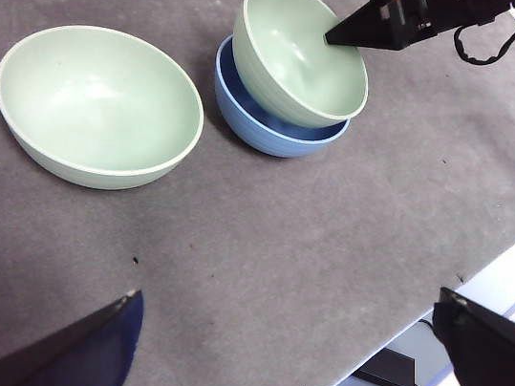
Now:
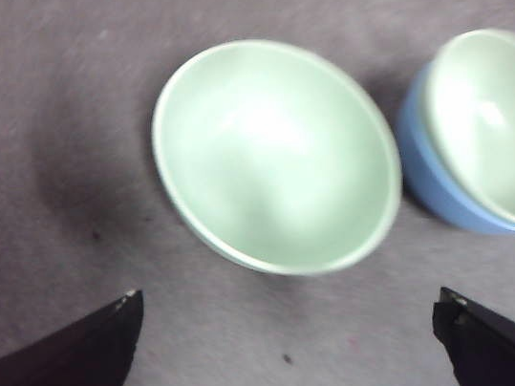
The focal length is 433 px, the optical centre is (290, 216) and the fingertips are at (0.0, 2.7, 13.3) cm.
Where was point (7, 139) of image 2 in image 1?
out of view
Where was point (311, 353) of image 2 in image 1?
[156, 254]
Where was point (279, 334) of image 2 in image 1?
[127, 244]
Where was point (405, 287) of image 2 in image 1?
[236, 206]
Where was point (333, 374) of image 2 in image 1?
[177, 267]
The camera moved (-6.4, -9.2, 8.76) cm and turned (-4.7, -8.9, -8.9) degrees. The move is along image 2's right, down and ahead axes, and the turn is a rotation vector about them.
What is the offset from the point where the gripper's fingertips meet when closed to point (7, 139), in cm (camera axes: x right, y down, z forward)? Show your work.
In image 1: out of view, so can't triangulate
Estimated depth ≈ 24.3 cm
Right of the camera = (x − centre x) × depth ÷ focal length = (7 − 290) × 24.3 ÷ 433 = -15.9 cm
Down from the camera = (y − centre y) × depth ÷ focal length = (139 − 216) × 24.3 ÷ 433 = -4.3 cm
Offset = (right, down, depth) − fingertips = (-15.9, -4.3, 24.3) − (0.0, 2.7, 13.3) = (-15.9, -7.0, 11.0) cm
Between the fingers? no
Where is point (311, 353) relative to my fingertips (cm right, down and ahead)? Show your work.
In image 1: (156, 254)
Lens distortion: small
Corrected for the turn = (156, 254) rotated by (4.7, 8.9, 8.9) degrees = (225, 202)
Disparity in y = 202 − 353 = -151 px
Pixels from centre = 202 − 216 = -14 px
Depth = (focal length × move down − pixels from centre × move ahead) ÷ disparity = (433 × (-9.2) − (-14) × 8.76) ÷ (-151) = (-3983.6 − (-122.64)) ÷ (-151) = -3860.96 ÷ (-151) = 25.6 cm
Right of the camera = (x − centre x) × depth ÷ focal length = (311 − 290) × 25.6 ÷ 433 = 1.2 cm
Down from the camera = (y − centre y) × depth ÷ focal length = (353 − 216) × 25.6 ÷ 433 = 8.1 cm
Offset = (right, down, depth) − fingertips = (1.2, 8.1, 25.6) − (0.0, 2.7, 13.3) = (1.2, 5.4, 12.3) cm
Between the fingers? no
